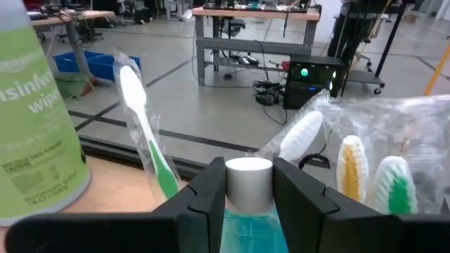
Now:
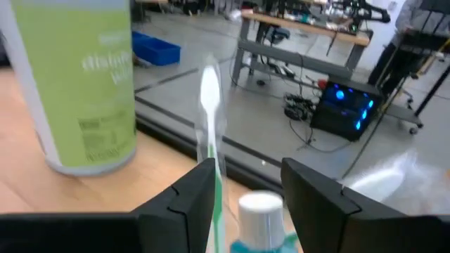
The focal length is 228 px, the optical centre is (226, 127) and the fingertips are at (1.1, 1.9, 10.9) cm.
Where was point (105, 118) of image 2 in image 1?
[36, 154]
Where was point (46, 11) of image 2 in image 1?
out of view
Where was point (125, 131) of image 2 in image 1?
[69, 161]
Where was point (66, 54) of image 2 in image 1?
out of view
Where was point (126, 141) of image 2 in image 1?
[75, 171]
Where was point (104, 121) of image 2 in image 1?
[36, 158]
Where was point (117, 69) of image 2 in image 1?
[34, 98]
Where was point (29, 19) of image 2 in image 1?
out of view
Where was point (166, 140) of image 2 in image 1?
[124, 159]
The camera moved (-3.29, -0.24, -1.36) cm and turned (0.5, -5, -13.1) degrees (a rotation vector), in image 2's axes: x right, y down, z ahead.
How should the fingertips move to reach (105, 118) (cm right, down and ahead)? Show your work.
Match in image 1: (36, 154)
Lens distortion: small
Corrected for the turn = (36, 154) rotated by (-0.5, 5, 13.1) degrees = (66, 115)
Parallax in x = 66 − 105 = -39 px
Pixels from centre = 66 − 226 = -160 px
Depth = (focal length × move right − pixels from centre × move ahead) / parallax = (228 × (-3.29) − (-160) × (-1.36)) / (-39) = (-750.12 − 217.6) / (-39) = -967.72 / (-39) = 24.8 cm
Right of the camera = (x − centre x) × depth / focal length = (105 − 226) × 24.8 / 228 = -13.2 cm
Down from the camera = (y − centre y) × depth / focal length = (118 − 127) × 24.8 / 228 = -1.0 cm
From the fingertips = (right, down, depth) − fingertips = (-13.2, -1.0, 24.8) − (1.1, 1.9, 10.9) = (-14.3, -2.9, 13.9) cm
Would the fingertips close on that exact spot? no
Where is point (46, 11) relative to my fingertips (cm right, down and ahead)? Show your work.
Match in image 1: out of view, so can't triangulate
Depth ≈ 17.4 cm
Right of the camera ≈ -13.9 cm
Down from the camera ≈ -9.0 cm
From the fingertips = (right, down, depth) − fingertips = (-13.9, -9.0, 17.4) − (1.1, 1.9, 10.9) = (-15.0, -10.9, 6.5) cm
Would the fingertips close on that exact spot? no
